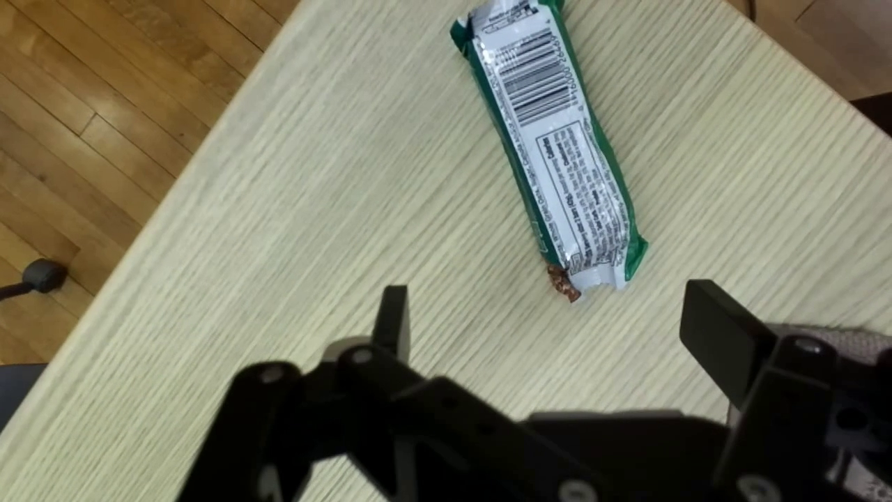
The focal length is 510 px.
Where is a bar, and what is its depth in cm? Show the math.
Pixel: (554, 146)
Endpoints: (510, 163), (600, 126)
Apparent size = √((600 − 510)² + (163 − 126)²) = 97 px
Physical size ≈ 3.9 cm
Depth = focal length × physical size / apparent size = 510 × 3.9 / 97 = 20.5 cm
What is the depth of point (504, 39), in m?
0.200
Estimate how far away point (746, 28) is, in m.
0.219
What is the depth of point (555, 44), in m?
0.199
